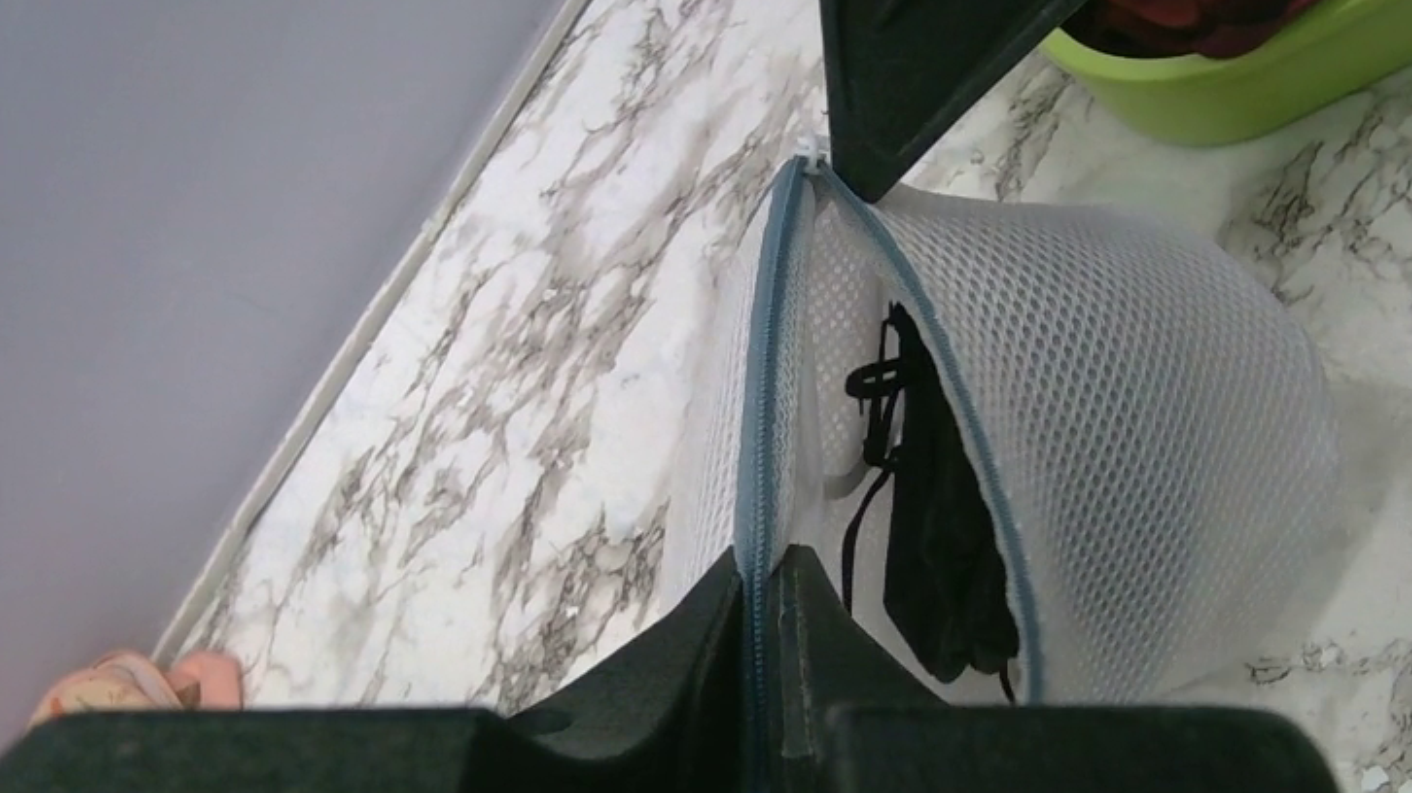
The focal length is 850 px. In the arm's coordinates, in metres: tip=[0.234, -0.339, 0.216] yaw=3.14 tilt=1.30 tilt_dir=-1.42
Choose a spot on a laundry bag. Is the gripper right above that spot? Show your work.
Laundry bag: at (1018, 376)
Where the gripper would land: (887, 613)
Gap right in the image ~ 0.041 m
Gap up in the image ~ 0.039 m
Image right, in the arm's axes = (cos(yaw), sin(yaw)) = (cos(3.14), sin(3.14)) = (-1.000, 0.002)
Image up, in the arm's axes = (-sin(yaw), cos(yaw)) = (-0.002, -1.000)
Move = gap right * image right + gap up * image up = 0.041 * (-1.000, 0.002) + 0.039 * (-0.002, -1.000) = (-0.041, -0.039) m
New position = tip + move = (0.234, -0.339) + (-0.041, -0.039) = (0.193, -0.378) m
Length of the move = sqrt((-0.041)**2 + (-0.039)**2) = 0.057 m
Lined up (within 0.02 m)? 0.057 >= 0.02, so no
